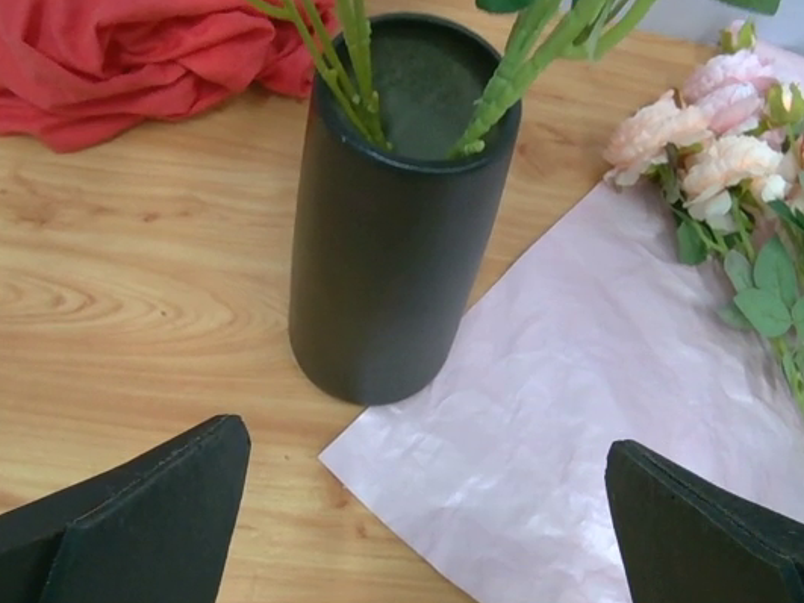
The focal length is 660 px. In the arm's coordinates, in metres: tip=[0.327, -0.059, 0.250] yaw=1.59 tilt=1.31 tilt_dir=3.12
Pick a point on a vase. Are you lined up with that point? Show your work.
Vase: pixel (395, 208)
Where the gripper would land if lowered vertically: (352, 575)
Offset right in the picture ~ -0.002 m
Offset up in the picture ~ 0.097 m
Picture right, in the arm's axes = (cos(yaw), sin(yaw)) = (cos(1.59), sin(1.59)) = (-0.019, 1.000)
Picture up, in the arm's axes = (-sin(yaw), cos(yaw)) = (-1.000, -0.019)
Move = offset right * picture right + offset up * picture up = -0.002 * (-0.019, 1.000) + 0.097 * (-1.000, -0.019) = (-0.097, -0.004) m
New position = tip + move = (0.327, -0.059) + (-0.097, -0.004) = (0.230, -0.063) m
Distance to move = sqrt((-0.097)**2 + (-0.004)**2) = 0.097 m
Lined up (within 0.02 m)? 0.097 >= 0.02, so no
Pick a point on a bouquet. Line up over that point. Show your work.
Bouquet: pixel (769, 168)
Where the gripper would land if lowered vertically: (352, 575)
Offset right in the picture ~ 0.260 m
Offset up in the picture ~ 0.260 m
Picture right, in the arm's axes = (cos(yaw), sin(yaw)) = (cos(1.59), sin(1.59)) = (-0.019, 1.000)
Picture up, in the arm's axes = (-sin(yaw), cos(yaw)) = (-1.000, -0.019)
Move = offset right * picture right + offset up * picture up = 0.260 * (-0.019, 1.000) + 0.260 * (-1.000, -0.019) = (-0.265, 0.255) m
New position = tip + move = (0.327, -0.059) + (-0.265, 0.255) = (0.062, 0.196) m
Distance to move = sqrt((-0.265)**2 + 0.255**2) = 0.368 m
Lined up before the move (within 0.02 m)? 0.368 >= 0.02, so no
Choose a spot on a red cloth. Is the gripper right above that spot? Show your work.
Red cloth: pixel (52, 67)
Where the gripper would land if lowered vertically: (352, 575)
Offset right in the picture ~ -0.194 m
Offset up in the picture ~ 0.264 m
Picture right, in the arm's axes = (cos(yaw), sin(yaw)) = (cos(1.59), sin(1.59)) = (-0.019, 1.000)
Picture up, in the arm's axes = (-sin(yaw), cos(yaw)) = (-1.000, -0.019)
Move = offset right * picture right + offset up * picture up = -0.194 * (-0.019, 1.000) + 0.264 * (-1.000, -0.019) = (-0.260, -0.199) m
New position = tip + move = (0.327, -0.059) + (-0.260, -0.199) = (0.067, -0.258) m
Distance to move = sqrt((-0.260)**2 + (-0.199)**2) = 0.327 m
Lined up (within 0.02 m)? 0.327 >= 0.02, so no
